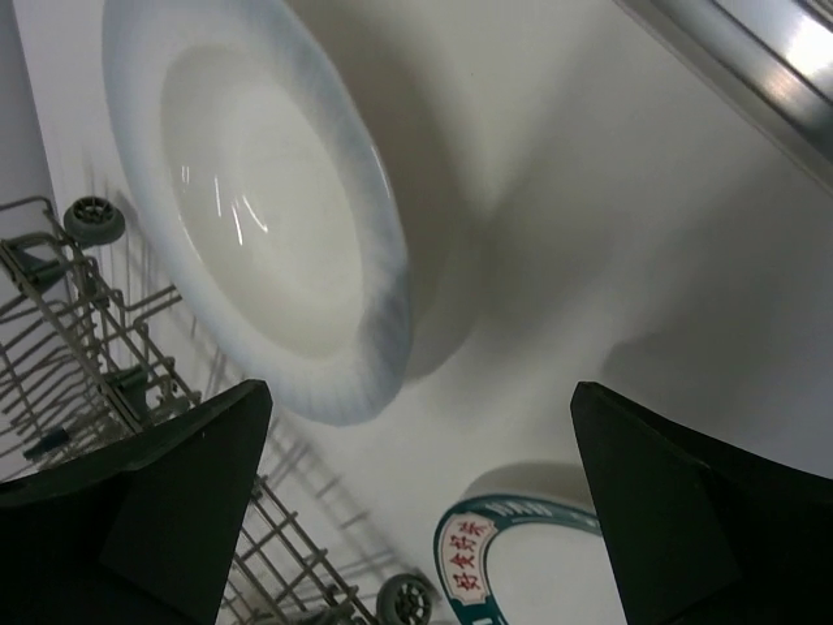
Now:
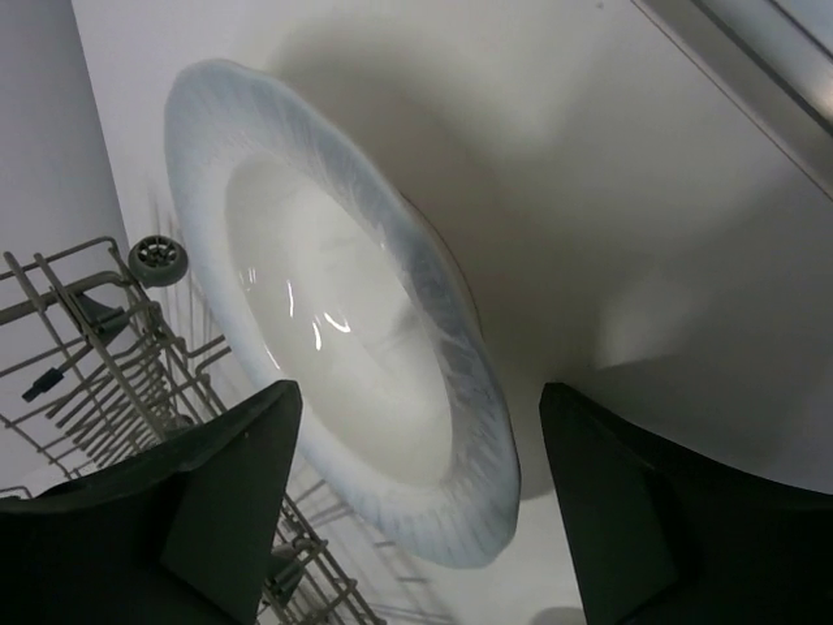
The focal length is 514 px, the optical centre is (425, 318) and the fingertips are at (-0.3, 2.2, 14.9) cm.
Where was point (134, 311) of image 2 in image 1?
[70, 266]
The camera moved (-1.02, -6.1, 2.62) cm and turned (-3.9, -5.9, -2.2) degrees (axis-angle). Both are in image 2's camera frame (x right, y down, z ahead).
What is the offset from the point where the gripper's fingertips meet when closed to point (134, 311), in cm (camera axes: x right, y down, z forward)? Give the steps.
In image 1: (70, 266)
Lens distortion: small
Corrected for the turn = (70, 266) rotated by (3.9, 5.9, 2.2) degrees = (143, 223)
Shift in y = 223 − 311 = -88 px
Pixels from centre = 223 − 318 = -95 px
Depth = (focal length × move down − pixels from centre × move ahead) ÷ shift = (514 × (-6.1) − (-95) × 2.62) ÷ (-88) = (-3135.4 − (-248.9)) ÷ (-88) = -2886.5 ÷ (-88) = 32.8 cm
Right of the camera ≈ -18.8 cm
Down from the camera ≈ -0.5 cm
From the fingertips = (right, down, depth) − fingertips = (-18.8, -0.5, 32.8) − (-0.3, 2.2, 14.9) = (-18.5, -2.7, 17.9) cm
Is that point where the fingertips would close? no
